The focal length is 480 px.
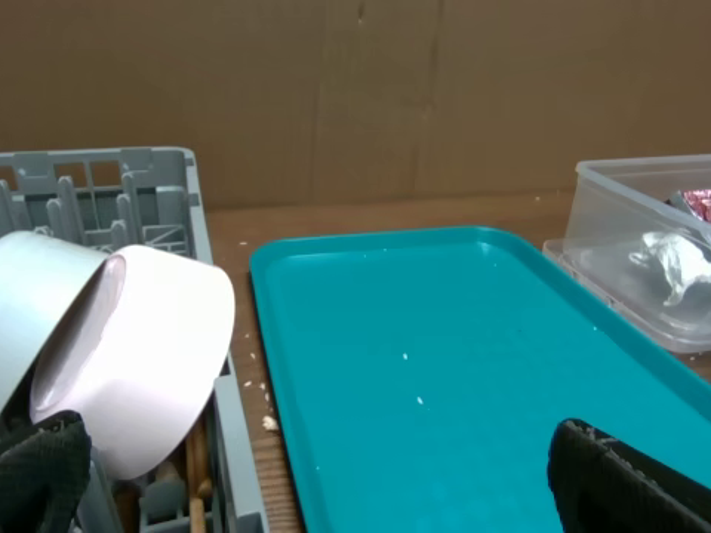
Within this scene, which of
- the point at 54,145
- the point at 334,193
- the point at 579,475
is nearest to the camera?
the point at 579,475

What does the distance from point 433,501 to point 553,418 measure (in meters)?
0.11

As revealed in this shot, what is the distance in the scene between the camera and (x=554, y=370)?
376mm

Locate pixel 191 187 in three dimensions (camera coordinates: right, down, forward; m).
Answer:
(-0.134, -0.065, 0.385)

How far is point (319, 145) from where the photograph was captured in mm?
595

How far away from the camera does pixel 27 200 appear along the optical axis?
17.38 inches

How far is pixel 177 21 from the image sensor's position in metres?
0.48

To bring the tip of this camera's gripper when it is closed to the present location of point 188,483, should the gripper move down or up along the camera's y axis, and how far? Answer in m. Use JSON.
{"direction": "down", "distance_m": 0.075}

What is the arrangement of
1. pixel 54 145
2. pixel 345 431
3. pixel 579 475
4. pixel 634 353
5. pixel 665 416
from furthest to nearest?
pixel 54 145
pixel 634 353
pixel 665 416
pixel 345 431
pixel 579 475

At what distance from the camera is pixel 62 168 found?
0.45 m

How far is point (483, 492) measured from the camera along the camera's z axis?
0.912ft

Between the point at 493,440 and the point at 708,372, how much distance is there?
0.21 metres

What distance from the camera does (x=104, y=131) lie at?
51.3 centimetres

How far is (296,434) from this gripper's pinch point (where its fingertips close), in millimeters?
210

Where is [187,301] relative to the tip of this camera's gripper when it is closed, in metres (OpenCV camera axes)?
(-0.071, -0.018, 0.127)

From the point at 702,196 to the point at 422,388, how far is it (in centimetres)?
34.7

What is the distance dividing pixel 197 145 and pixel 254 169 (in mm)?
72

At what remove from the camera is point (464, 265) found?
51.0 cm

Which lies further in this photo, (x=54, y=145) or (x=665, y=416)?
(x=54, y=145)

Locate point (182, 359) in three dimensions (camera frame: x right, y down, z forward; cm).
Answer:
(-7.5, 4.0, 20.5)

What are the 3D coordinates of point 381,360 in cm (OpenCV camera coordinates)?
(1.9, 7.2, 36.9)

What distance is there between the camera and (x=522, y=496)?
277 mm

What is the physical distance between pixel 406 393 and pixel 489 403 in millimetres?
57

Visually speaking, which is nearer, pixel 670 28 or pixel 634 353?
pixel 634 353

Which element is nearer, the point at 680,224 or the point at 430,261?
the point at 680,224

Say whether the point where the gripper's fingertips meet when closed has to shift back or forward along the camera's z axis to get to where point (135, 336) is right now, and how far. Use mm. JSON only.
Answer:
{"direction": "forward", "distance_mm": 106}

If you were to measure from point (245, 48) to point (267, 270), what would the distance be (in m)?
0.25
